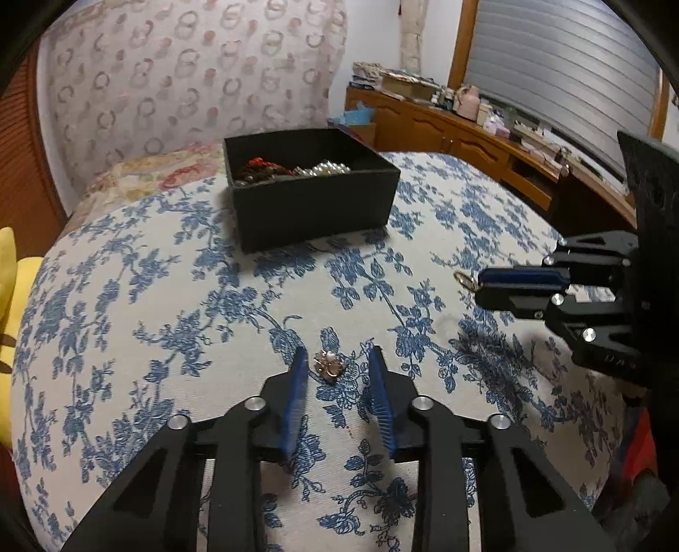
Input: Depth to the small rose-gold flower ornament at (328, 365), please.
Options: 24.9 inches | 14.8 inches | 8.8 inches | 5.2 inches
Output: 5.2 inches
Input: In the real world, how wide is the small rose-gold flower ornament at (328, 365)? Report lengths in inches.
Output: 0.7 inches
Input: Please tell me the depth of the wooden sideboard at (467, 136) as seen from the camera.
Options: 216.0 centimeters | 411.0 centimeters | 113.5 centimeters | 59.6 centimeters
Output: 113.5 centimeters
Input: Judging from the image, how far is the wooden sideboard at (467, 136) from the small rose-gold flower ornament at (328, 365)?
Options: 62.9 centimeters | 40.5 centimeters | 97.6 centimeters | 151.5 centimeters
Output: 151.5 centimeters
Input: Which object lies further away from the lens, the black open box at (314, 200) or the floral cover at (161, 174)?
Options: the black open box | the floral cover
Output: the floral cover
